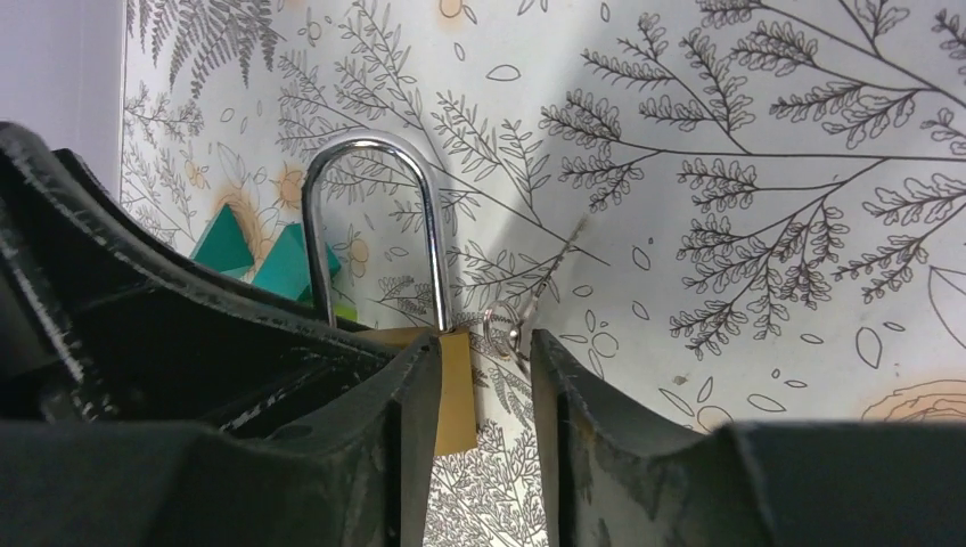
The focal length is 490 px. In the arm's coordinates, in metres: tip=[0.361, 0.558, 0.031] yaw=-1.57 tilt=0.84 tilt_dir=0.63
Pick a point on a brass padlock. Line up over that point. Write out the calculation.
Brass padlock: at (357, 141)
Going straight down, the gripper lands at: (519, 321)
Offset right in the image ≈ -0.070 m
Offset up in the image ≈ 0.060 m
Image right, in the arm's axes = (cos(yaw), sin(yaw)) = (cos(-1.57), sin(-1.57)) = (0.001, -1.000)
Image up, in the arm's axes = (-sin(yaw), cos(yaw)) = (1.000, 0.001)
Move = offset right * image right + offset up * image up = -0.070 * (0.001, -1.000) + 0.060 * (1.000, 0.001) = (0.060, 0.070) m
Goal = tip + move = (0.361, 0.558) + (0.060, 0.070) = (0.421, 0.628) m
Length of the move = sqrt(0.060^2 + 0.070^2) = 0.092 m
Already lined up (within 0.02 m)? 0.092 >= 0.02, so no
